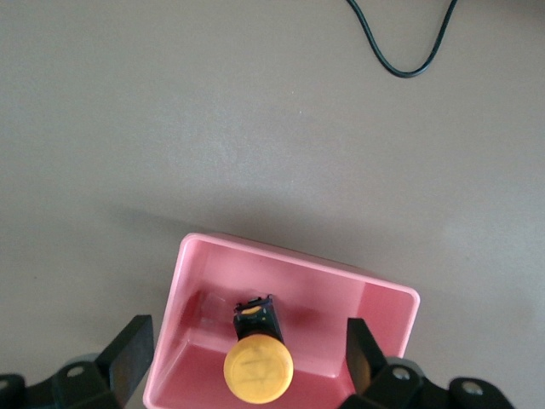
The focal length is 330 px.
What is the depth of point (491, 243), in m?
0.266
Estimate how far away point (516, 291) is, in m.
0.269
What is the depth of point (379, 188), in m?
0.260
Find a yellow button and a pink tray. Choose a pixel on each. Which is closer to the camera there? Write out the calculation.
Yellow button: pixel (258, 365), depth ≈ 18.1 cm
Pink tray: pixel (222, 270), depth ≈ 25.7 cm
Depths: 18.1 < 25.7
Closer to the camera: yellow button
